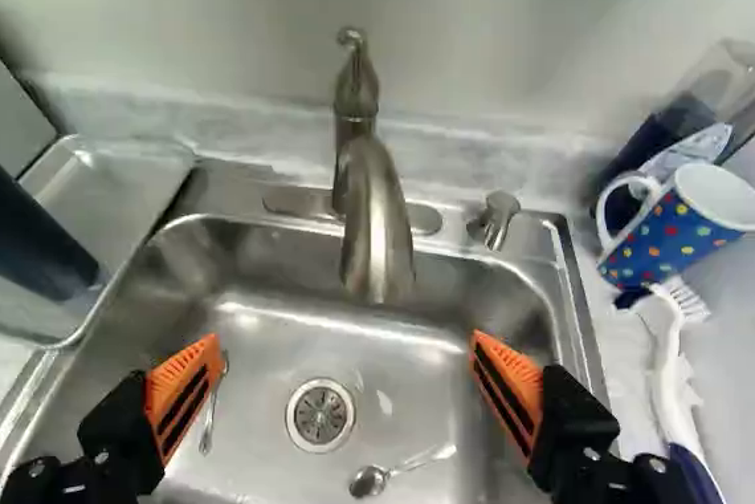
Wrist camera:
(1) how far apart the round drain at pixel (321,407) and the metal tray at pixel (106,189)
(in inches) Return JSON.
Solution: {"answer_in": 19.1}
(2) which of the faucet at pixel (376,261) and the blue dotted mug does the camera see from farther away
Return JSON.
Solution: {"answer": "blue dotted mug"}
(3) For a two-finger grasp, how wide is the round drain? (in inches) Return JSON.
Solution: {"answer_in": 4.3}
